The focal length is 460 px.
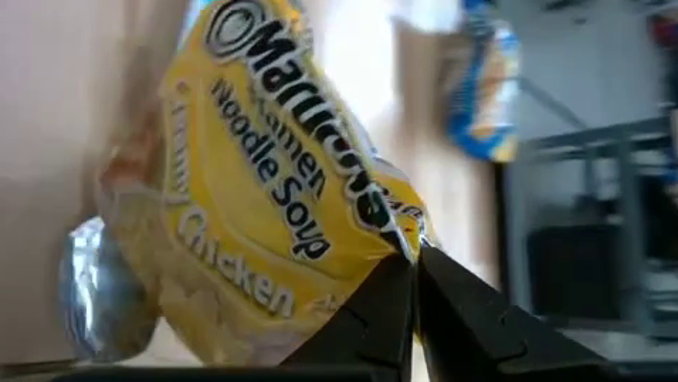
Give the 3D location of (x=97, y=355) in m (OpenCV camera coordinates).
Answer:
(-0.089, 0.061, 0.179)

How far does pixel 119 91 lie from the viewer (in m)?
0.204

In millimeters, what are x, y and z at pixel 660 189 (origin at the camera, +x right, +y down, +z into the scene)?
(1934, -9, 2598)

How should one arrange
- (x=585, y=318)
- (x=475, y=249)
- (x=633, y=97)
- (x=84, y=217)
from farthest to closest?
(x=633, y=97) > (x=585, y=318) > (x=475, y=249) > (x=84, y=217)

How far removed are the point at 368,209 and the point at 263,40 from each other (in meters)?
0.054

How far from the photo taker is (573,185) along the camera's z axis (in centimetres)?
298.1

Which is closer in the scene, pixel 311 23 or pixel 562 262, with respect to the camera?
pixel 311 23

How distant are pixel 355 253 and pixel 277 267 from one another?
0.071 feet

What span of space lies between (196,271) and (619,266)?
2.745 meters

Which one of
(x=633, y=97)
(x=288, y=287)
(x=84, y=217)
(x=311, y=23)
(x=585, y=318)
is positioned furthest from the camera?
(x=633, y=97)

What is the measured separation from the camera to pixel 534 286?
2.648m

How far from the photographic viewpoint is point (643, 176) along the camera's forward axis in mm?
2631

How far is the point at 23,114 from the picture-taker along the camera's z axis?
17.8 centimetres

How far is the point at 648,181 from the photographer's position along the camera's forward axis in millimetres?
2633

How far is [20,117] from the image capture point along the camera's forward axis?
0.177 m

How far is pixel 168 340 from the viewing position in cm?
20.9

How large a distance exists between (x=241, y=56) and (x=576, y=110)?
13.086 feet

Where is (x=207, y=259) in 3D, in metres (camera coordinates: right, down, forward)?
(-0.034, 0.018, 0.123)

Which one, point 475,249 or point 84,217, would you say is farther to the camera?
point 475,249

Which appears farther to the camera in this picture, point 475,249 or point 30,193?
point 475,249

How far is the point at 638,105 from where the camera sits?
3293 millimetres

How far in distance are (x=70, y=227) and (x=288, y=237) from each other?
0.393 ft

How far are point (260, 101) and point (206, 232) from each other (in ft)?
0.120
